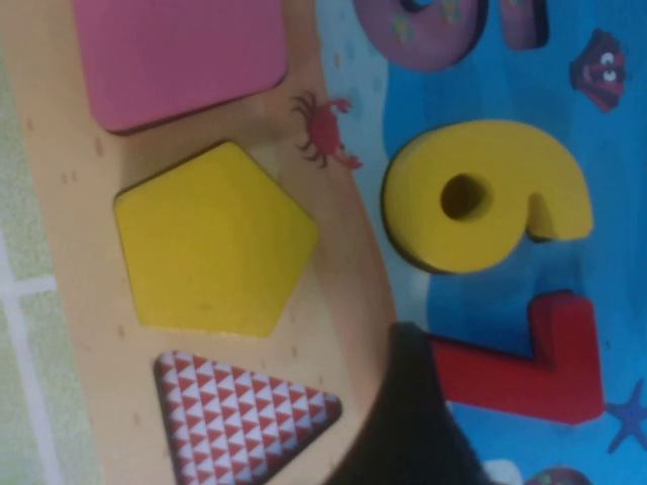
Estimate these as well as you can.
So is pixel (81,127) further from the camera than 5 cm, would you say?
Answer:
yes
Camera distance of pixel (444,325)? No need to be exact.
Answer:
13 cm
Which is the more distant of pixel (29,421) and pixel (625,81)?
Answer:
pixel (625,81)
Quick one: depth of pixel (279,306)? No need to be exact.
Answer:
12 cm
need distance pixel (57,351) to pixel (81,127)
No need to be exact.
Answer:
4 cm
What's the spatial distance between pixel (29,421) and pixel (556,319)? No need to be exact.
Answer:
11 cm
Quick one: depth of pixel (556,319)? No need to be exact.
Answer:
13 cm
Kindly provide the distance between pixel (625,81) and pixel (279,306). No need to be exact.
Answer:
9 cm
